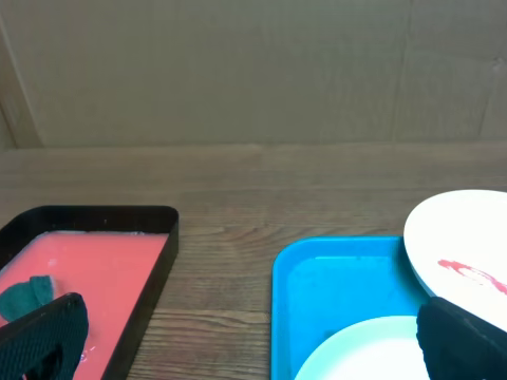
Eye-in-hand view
Q: Tell me the name of whichever is farther from the gripper's fingertips, the sponge or the light blue plate @ [363, 354].
A: the sponge
Q: Direction in the image for moving the white plate @ [494, 248] to the light blue plate @ [363, 354]? Answer up or down.
A: down
Q: Going sideways, which direction moves the gripper away from the tray @ [326, 290]: right or left?
A: left
Q: Would you say the white plate @ [494, 248] sits to the left of the claw? Write 1 for yes and 0 for no.
A: 0
Q: If the robot picked up the tray @ [326, 290] and carried it over to the light blue plate @ [363, 354], would it move up or down in the image?
A: down
Q: Is it true that advancing the gripper 10 inches would make its fingertips undershoot the tray @ [326, 290]? Write 1 for yes and 0 for no.
A: 0
